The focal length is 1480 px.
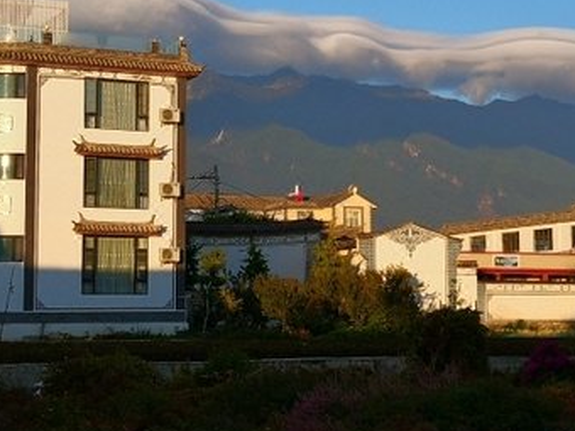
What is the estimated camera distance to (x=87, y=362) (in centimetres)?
2350

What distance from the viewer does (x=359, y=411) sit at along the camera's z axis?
708 inches

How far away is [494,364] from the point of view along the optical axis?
104ft

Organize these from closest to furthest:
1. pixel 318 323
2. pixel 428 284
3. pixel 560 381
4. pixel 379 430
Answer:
pixel 379 430 < pixel 560 381 < pixel 318 323 < pixel 428 284

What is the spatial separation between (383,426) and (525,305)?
131 ft

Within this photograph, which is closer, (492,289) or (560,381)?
(560,381)

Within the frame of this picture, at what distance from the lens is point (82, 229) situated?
52.7 metres

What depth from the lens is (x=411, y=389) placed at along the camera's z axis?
65.4 ft

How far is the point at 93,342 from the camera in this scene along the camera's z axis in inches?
1491

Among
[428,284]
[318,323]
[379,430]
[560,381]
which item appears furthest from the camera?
[428,284]

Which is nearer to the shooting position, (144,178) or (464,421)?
(464,421)

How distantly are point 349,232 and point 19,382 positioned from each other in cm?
4394

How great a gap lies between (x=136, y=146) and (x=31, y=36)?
671cm

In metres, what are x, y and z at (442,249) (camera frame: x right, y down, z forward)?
(6.37, 1.39, 61.01)

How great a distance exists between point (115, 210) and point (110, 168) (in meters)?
1.57

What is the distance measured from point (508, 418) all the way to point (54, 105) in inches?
1471

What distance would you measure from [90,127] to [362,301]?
11.7 metres

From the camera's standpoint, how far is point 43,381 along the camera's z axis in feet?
78.3

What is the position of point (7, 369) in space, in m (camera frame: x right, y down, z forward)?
(-5.19, 2.85, 27.72)

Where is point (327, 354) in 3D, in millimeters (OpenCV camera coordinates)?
(922, 3204, 34444)

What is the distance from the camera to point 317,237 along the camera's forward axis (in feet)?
208

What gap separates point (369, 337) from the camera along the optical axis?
38487 millimetres
